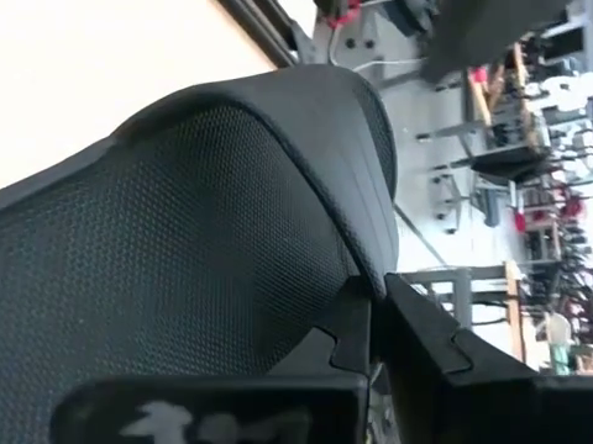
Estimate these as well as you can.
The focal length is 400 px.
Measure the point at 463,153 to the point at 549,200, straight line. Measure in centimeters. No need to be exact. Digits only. 115
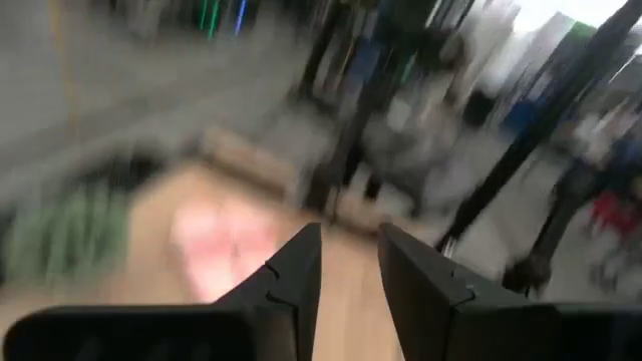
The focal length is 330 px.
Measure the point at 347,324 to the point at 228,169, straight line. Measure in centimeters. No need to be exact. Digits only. 48
